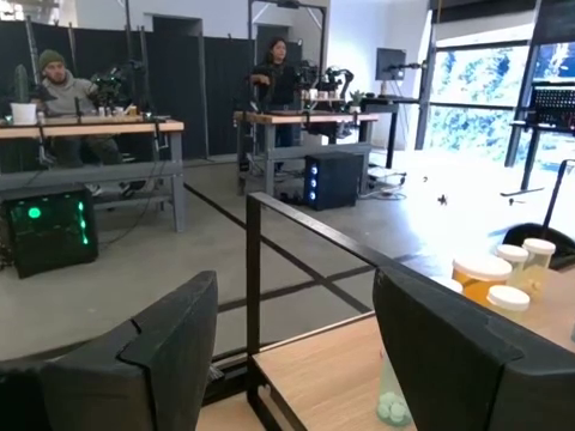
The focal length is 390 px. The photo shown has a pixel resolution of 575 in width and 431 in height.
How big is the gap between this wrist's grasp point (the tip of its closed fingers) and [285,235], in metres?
2.688

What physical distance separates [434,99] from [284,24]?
1.985m

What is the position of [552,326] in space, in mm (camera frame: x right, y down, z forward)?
(238, 100, 364)

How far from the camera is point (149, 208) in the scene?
3.305 meters

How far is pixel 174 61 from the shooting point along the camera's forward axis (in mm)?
3630

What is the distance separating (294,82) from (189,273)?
5.708 ft

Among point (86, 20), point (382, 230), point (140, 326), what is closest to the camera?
point (140, 326)

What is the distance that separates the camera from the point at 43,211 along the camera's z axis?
2.145 meters

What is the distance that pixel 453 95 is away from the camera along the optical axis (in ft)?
14.808

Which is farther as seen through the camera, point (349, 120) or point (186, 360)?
point (349, 120)

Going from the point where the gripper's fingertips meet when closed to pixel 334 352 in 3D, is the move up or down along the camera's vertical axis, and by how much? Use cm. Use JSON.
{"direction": "down", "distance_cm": 9.3}

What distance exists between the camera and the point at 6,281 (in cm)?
205.5

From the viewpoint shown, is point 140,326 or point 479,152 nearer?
point 140,326

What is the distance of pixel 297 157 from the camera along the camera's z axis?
3159mm

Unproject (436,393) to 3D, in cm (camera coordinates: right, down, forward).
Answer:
(2.9, 3.5, 7.7)

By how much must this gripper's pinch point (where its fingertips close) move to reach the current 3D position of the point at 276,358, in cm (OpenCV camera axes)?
(-1.2, 9.5, 20.0)

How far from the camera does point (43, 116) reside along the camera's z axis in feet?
7.431

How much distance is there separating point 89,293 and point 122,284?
0.595 feet

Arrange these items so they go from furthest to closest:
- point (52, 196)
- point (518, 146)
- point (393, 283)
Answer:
1. point (518, 146)
2. point (52, 196)
3. point (393, 283)

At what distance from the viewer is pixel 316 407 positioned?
263 millimetres

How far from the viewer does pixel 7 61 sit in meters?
3.179

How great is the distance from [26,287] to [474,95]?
4511 mm

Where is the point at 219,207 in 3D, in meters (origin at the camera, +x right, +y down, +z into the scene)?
(-0.610, -0.070, 3.427)

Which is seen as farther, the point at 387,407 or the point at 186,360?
the point at 387,407

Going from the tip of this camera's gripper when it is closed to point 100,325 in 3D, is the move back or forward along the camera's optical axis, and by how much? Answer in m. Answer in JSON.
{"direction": "forward", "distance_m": 1.631}

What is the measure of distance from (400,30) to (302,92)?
87.45 inches

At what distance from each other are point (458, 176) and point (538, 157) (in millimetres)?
722
